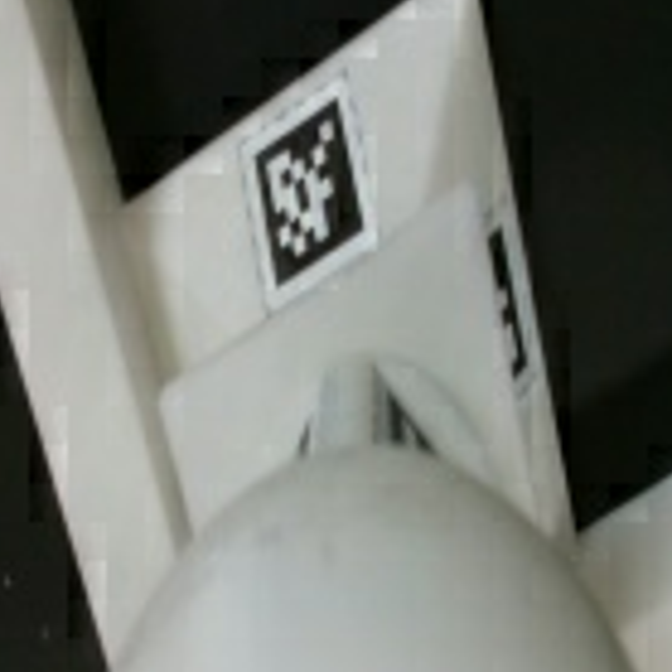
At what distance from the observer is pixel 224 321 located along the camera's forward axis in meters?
0.17

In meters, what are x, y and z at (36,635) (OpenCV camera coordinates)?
(-0.080, 0.045, 0.199)

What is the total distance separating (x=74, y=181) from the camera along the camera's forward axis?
6.02 inches

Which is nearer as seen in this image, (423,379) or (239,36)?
(423,379)

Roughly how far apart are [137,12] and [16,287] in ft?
0.16

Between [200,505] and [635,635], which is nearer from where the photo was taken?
[200,505]

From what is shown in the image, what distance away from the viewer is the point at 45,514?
195 mm

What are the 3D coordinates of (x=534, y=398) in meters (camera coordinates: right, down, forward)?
(0.047, 0.008, 0.183)

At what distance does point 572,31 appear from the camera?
183 mm

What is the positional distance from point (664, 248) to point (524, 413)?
0.142 feet

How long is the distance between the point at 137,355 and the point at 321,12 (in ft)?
0.20

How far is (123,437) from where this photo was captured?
16.0cm

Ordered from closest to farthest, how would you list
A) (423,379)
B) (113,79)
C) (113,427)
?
(423,379) < (113,427) < (113,79)

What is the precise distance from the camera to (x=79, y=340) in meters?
0.16

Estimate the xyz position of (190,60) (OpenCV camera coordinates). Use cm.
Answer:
(-3.4, -3.6, 18.0)

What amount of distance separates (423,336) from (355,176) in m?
0.05

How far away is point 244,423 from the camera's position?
128 millimetres

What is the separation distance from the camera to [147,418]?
164 mm

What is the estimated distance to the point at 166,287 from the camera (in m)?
0.17

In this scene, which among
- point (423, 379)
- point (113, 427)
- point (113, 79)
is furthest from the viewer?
point (113, 79)

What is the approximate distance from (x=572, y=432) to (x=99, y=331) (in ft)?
0.39

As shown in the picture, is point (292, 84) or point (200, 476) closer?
point (200, 476)
